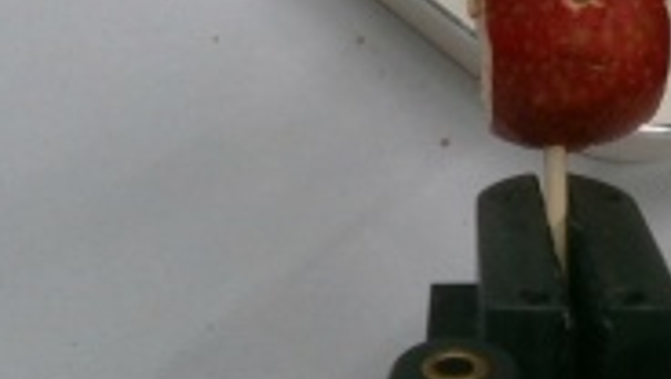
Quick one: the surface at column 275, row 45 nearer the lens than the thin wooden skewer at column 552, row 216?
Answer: Nope.
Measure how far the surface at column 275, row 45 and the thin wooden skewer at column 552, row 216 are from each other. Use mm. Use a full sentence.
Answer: The distance of the surface at column 275, row 45 from the thin wooden skewer at column 552, row 216 is about 99 millimetres.
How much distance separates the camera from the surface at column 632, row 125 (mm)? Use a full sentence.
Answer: Looking through the camera, the surface at column 632, row 125 is about 86 millimetres away.
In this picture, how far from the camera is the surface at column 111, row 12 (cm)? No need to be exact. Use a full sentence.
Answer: The distance from the camera to the surface at column 111, row 12 is 18 centimetres.
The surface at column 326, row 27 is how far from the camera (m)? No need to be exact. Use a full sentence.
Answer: The camera sees the surface at column 326, row 27 at a depth of 0.18 metres.
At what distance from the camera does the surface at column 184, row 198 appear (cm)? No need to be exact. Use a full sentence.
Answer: The camera is separated from the surface at column 184, row 198 by 15 centimetres.
